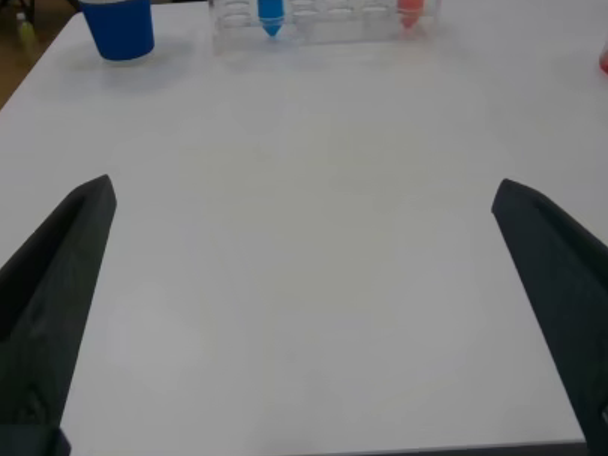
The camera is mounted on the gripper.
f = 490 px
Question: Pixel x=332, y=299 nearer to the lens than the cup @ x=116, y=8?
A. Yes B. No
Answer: A

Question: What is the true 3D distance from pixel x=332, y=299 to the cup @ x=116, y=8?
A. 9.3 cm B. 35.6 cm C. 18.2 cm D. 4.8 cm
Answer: B

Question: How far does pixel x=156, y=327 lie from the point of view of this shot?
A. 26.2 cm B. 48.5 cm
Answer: A

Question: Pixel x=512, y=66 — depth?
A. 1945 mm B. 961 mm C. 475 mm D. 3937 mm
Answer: C

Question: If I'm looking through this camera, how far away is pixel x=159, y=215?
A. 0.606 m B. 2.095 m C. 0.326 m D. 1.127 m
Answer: C

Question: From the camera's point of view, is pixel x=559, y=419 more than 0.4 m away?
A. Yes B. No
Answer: B

